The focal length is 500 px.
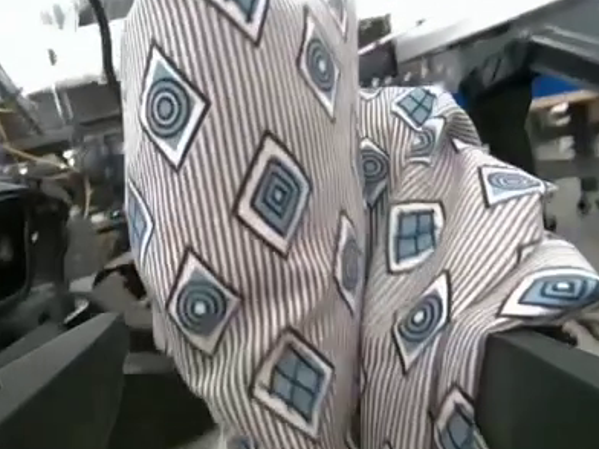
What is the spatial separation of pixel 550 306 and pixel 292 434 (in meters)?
0.056

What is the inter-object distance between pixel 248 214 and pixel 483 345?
51 millimetres

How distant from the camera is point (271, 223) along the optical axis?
101mm

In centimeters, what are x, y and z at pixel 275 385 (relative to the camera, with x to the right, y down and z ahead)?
(-0.5, 3.4, 10.3)

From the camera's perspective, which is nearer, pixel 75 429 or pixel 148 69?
pixel 75 429

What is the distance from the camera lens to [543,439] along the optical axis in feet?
0.267

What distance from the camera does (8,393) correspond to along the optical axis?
62 millimetres

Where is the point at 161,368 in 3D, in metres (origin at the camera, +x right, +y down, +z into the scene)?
(-0.047, 0.049, 0.164)

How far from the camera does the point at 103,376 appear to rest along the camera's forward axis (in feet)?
0.281

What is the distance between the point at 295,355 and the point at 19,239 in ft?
0.460

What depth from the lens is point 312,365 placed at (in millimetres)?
105

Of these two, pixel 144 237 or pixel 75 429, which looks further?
pixel 144 237

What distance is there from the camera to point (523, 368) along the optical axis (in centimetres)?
8.6

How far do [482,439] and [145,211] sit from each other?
0.079 meters

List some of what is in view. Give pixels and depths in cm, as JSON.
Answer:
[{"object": "pouch", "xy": [269, 264], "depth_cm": 10.1}]

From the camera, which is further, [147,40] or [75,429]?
[147,40]

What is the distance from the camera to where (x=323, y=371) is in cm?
10.6

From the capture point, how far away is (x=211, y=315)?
0.100m
